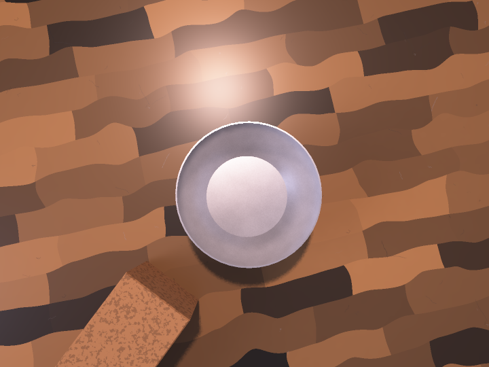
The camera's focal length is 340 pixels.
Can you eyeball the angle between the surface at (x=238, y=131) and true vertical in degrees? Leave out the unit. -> 15
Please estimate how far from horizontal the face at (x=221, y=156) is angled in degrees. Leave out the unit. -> 48
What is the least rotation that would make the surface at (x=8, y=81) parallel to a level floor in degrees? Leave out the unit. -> 0
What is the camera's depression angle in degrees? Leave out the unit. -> 85
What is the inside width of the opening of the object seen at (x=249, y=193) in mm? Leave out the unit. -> 98
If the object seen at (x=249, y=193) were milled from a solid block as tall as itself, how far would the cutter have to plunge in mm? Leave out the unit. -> 38
